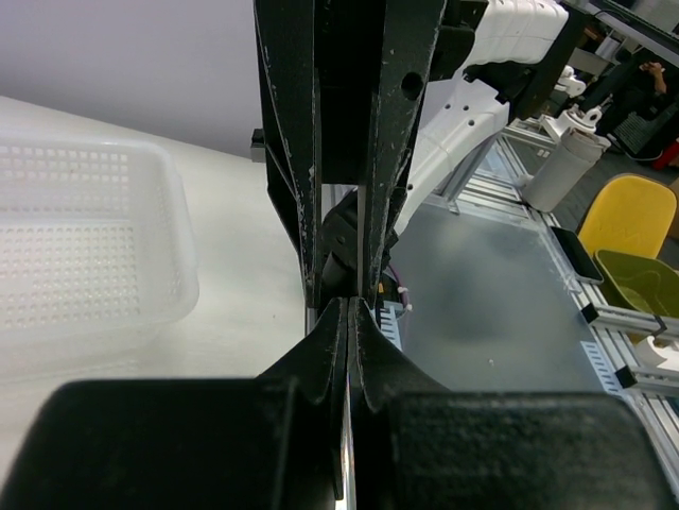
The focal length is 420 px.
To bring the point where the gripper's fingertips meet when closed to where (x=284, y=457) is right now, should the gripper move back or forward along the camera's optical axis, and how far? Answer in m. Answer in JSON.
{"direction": "back", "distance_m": 0.114}

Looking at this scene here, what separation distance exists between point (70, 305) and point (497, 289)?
0.618 meters

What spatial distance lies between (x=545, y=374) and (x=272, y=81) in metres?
0.616

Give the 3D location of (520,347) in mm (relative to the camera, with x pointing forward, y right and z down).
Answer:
(633, 269, 141)

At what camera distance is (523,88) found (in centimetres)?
45.7

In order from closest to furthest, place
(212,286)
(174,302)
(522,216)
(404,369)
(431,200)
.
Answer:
(404,369) → (174,302) → (212,286) → (431,200) → (522,216)

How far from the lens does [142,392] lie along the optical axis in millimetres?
34

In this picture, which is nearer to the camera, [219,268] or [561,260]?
[219,268]

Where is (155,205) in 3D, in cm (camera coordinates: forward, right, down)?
(50.0, -23.0, -6.1)

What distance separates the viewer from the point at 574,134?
0.879m

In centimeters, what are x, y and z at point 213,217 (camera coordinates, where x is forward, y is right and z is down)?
(60.3, -19.1, -5.6)

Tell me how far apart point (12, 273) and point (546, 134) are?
4.518 feet

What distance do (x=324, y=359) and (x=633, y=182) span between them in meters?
1.458

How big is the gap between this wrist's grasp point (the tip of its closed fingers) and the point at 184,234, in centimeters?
32.3

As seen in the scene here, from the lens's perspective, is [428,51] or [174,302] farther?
[174,302]

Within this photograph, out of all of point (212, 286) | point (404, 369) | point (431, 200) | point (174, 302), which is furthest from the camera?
point (431, 200)

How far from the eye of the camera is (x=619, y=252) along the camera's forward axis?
1111mm

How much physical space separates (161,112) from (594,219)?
120.2 cm

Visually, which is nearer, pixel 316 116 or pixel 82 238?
pixel 316 116

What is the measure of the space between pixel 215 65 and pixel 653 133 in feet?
14.619

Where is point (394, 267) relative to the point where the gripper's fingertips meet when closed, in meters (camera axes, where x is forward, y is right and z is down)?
(0.511, 0.077, -0.001)

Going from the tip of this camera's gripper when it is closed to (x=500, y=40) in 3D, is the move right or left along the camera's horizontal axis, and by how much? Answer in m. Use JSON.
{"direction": "right", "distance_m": 0.138}

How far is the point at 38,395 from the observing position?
0.373m

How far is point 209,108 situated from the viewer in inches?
27.79

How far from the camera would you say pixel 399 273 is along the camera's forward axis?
654 millimetres

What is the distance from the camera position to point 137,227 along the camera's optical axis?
533 millimetres

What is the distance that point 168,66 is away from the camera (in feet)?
2.138
